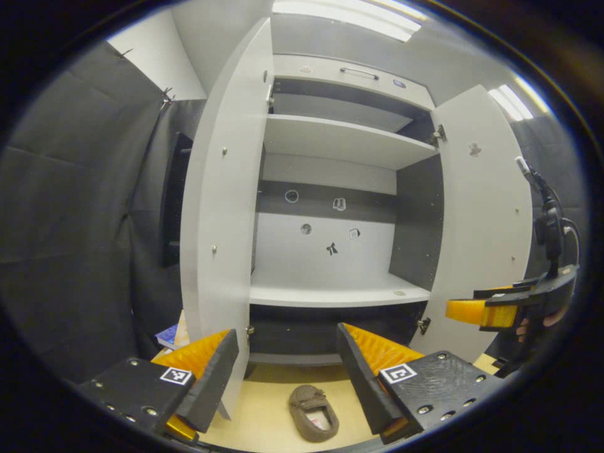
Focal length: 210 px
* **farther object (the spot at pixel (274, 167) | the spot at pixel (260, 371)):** The spot at pixel (274, 167)
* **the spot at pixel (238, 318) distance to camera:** 11 inches
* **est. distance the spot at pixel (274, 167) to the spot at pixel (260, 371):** 29 inches
